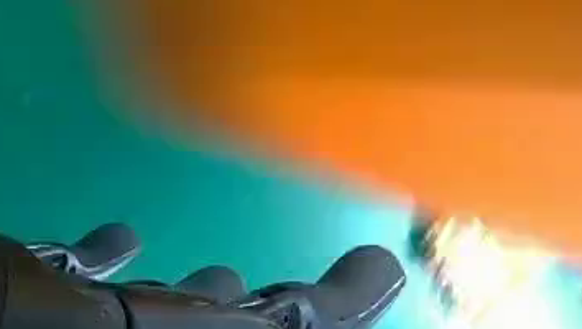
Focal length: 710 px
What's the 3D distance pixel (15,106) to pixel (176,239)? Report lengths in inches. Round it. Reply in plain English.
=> A straight line from pixel (15,106) to pixel (176,239) would be 4 inches long.
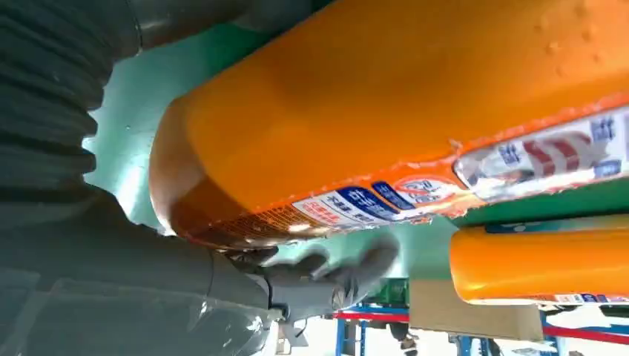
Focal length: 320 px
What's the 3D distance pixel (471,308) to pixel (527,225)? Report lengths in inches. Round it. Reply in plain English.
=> A straight line from pixel (471,308) to pixel (527,225) would be 16 inches long.
